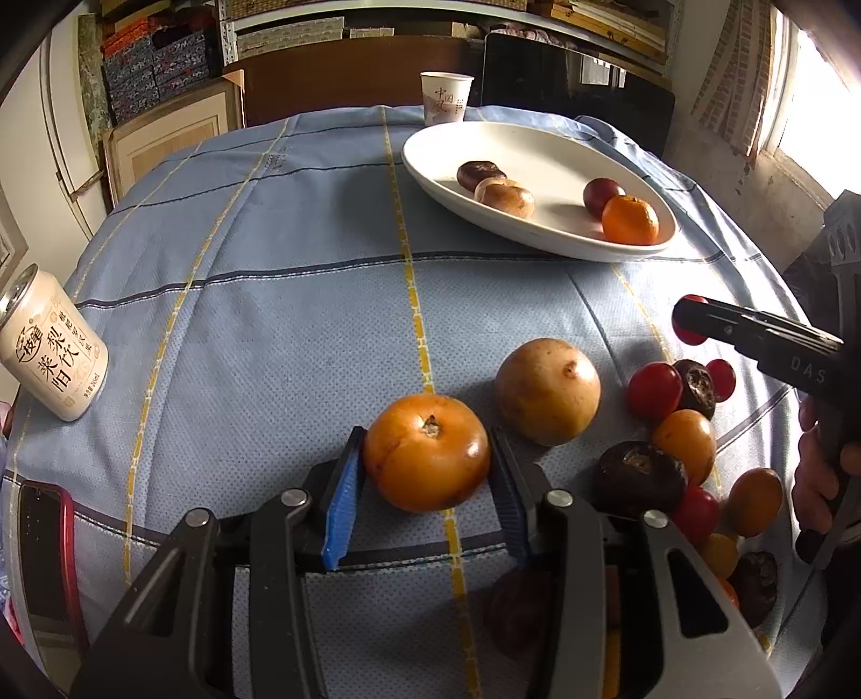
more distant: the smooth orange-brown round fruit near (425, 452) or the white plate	The white plate
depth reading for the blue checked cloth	0.19 m
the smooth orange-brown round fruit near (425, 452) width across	0.04 m
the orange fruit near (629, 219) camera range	0.19 m
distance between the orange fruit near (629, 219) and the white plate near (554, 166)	0.17 m
